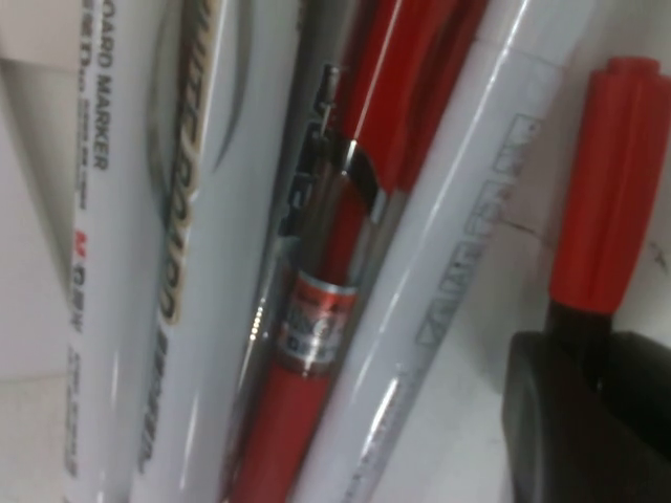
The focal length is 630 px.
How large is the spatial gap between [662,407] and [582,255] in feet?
0.09

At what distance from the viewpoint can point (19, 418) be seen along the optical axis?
0.14 metres

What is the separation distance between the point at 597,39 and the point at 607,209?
3.1 cm

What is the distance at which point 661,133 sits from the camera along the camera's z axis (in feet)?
0.32

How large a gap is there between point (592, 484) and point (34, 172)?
0.335 ft

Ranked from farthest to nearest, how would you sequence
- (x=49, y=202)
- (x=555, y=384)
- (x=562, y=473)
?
(x=49, y=202) > (x=555, y=384) > (x=562, y=473)

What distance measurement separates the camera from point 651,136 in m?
0.10

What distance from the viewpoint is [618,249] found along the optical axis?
102mm

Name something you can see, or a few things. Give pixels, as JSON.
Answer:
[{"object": "white marker", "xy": [461, 263]}]

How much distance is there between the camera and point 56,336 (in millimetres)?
128

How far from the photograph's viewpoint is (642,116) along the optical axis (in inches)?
3.85

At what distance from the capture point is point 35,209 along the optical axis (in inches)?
4.63

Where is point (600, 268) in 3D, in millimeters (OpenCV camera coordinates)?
(44, 2, 103)

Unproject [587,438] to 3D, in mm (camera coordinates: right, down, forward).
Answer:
(31, 21, 76)

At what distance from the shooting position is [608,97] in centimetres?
10.0

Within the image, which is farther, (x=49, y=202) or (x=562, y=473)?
(x=49, y=202)
